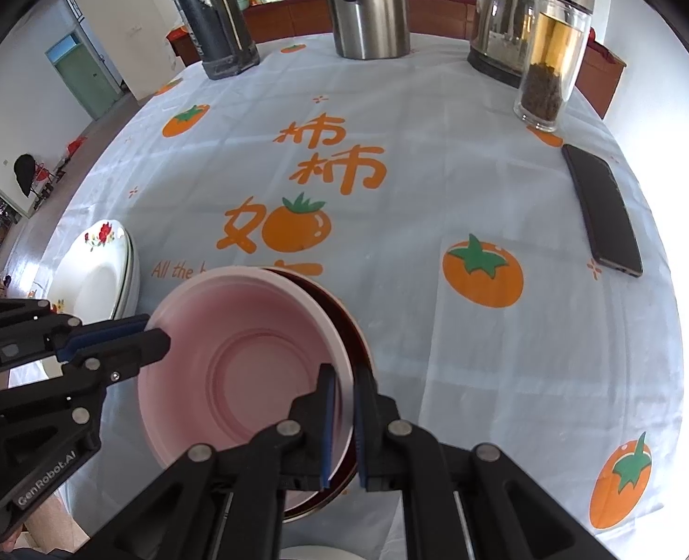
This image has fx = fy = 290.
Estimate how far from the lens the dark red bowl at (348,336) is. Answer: 12.0 centimeters
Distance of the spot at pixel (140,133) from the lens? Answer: 39.7 centimeters
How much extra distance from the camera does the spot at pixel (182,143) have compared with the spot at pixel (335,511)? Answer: 19.5 centimeters
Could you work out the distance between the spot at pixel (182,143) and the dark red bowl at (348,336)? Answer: 38.4 centimeters
